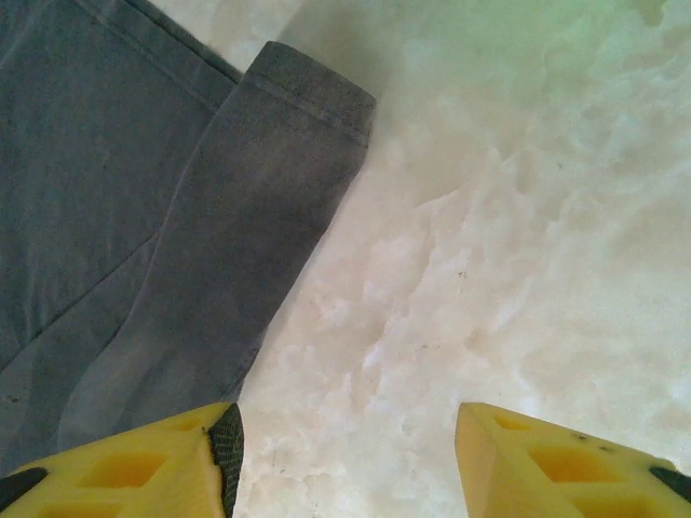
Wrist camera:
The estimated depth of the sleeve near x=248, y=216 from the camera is 24 centimetres.
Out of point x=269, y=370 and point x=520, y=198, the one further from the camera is point x=269, y=370.
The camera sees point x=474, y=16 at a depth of 19 centimetres.
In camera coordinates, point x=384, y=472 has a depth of 22 centimetres.
